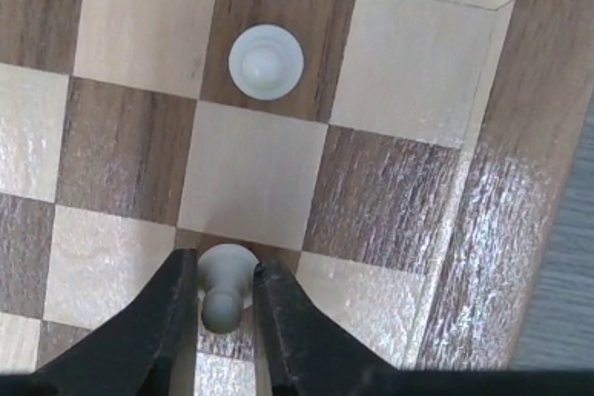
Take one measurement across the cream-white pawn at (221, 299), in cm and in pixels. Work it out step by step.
Physical size ≈ 2.0 cm
Endpoints: (216, 332), (231, 245)
Size in the image = sqrt((231 - 216)^2 + (332 - 245)^2) = 88 px
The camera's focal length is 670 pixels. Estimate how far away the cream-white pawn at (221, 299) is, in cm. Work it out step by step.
Depth = focal length * physical size / size in the image = 670 * 2.0 / 88 = 15.2 cm
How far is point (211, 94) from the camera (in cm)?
15.0
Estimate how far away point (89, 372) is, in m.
0.079
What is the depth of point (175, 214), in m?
0.157
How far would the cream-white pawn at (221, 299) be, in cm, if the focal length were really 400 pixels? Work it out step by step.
Depth = focal length * physical size / size in the image = 400 * 2.0 / 88 = 9.1 cm
